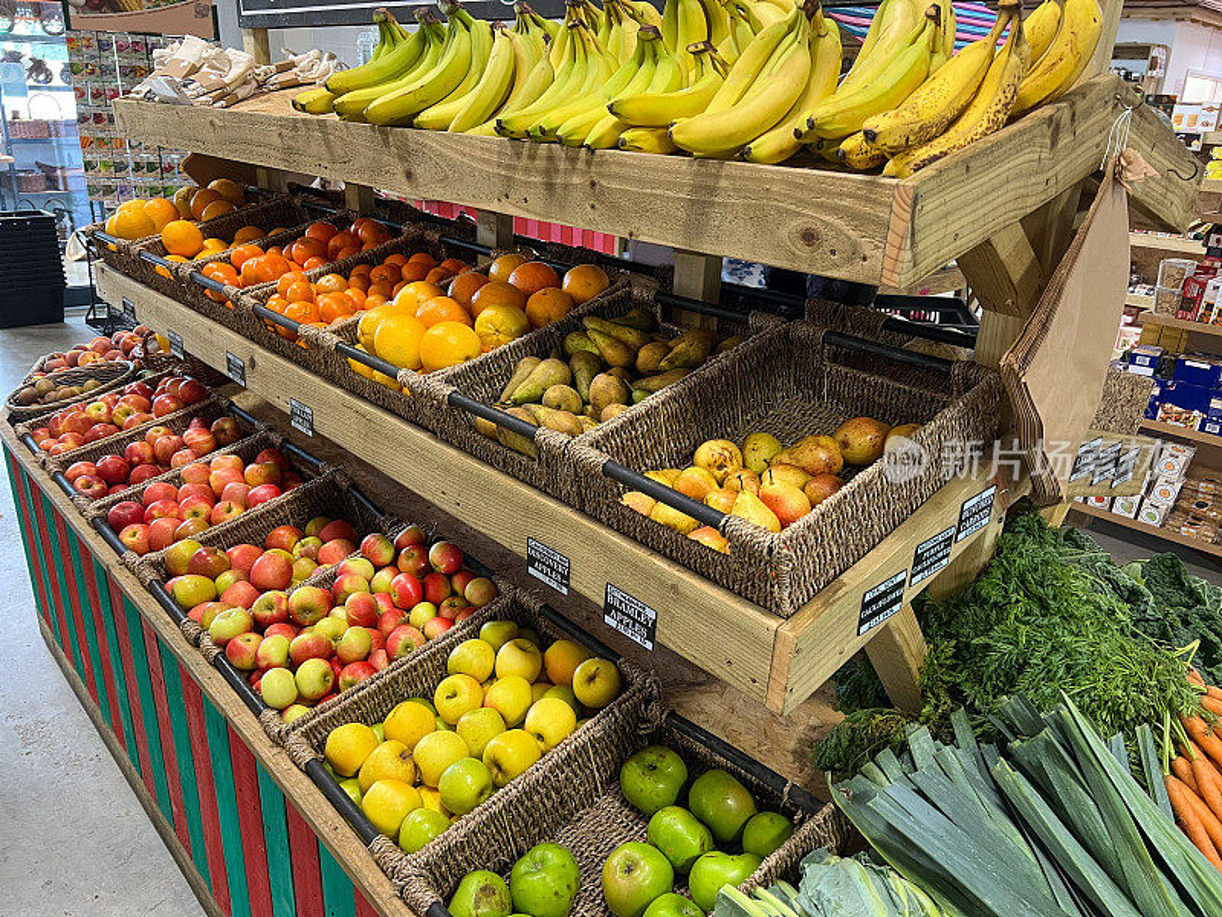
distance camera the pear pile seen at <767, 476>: Around 1.23 m.
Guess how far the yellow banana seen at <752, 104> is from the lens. Around 1.13 m.
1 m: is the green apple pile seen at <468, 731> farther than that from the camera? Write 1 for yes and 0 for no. 1
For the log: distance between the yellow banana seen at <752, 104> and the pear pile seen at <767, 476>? Around 0.37 m.
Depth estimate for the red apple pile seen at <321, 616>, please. Around 1.75 m.
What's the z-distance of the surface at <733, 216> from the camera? Around 1.12 m.
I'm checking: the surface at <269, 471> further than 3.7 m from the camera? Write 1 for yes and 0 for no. 0
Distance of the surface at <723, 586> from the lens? Around 1.14 m.
